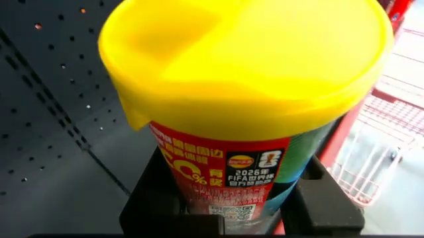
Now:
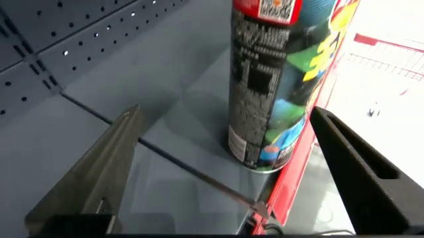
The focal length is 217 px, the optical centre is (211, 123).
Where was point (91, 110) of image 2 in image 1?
[109, 170]
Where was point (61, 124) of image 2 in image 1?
[84, 181]
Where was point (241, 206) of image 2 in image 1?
out of view
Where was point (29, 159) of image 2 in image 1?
[55, 213]
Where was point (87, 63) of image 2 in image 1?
[112, 125]
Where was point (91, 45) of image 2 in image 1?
[118, 111]
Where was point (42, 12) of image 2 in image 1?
[83, 93]
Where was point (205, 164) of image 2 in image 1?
out of view
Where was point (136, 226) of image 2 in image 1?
out of view
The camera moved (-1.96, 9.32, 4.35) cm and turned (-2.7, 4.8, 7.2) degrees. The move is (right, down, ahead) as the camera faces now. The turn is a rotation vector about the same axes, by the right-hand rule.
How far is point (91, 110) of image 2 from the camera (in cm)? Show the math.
Same point in image 1: (109, 170)
Lens distortion: small
Corrected for the turn = (109, 170) rotated by (2.7, -4.8, -7.2) degrees = (94, 175)
Disparity in y = 175 - 110 = 65 px
Pixels from centre = 175 - 123 = 52 px
Depth = (focal length * move down - pixels from centre * move ahead) / disparity = (217 * 9.32 - 52 * 4.35) / 65 = (2022.44 - 226.2) / 65 = 1796.24 / 65 = 27.6 cm
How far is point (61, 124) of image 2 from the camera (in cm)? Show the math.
Same point in image 1: (84, 181)
Lens distortion: small
Corrected for the turn = (84, 181) rotated by (2.7, -4.8, -7.2) degrees = (68, 190)
Disparity in y = 190 - 124 = 66 px
Pixels from centre = 190 - 123 = 67 px
Depth = (focal length * move down - pixels from centre * move ahead) / disparity = (217 * 9.32 - 67 * 4.35) / 66 = (2022.44 - 291.45) / 66 = 1730.99 / 66 = 26.2 cm
